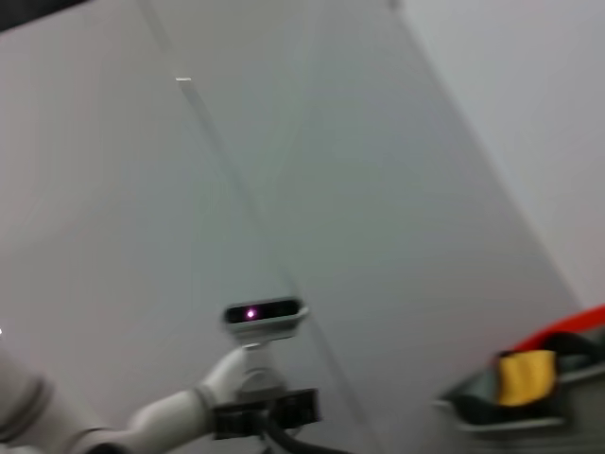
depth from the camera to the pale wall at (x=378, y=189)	92 centimetres
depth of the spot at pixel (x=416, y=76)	99 centimetres
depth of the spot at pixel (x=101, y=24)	92 centimetres
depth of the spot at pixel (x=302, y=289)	85 centimetres
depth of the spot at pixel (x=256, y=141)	91 centimetres
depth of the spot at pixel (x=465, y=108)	98 centimetres
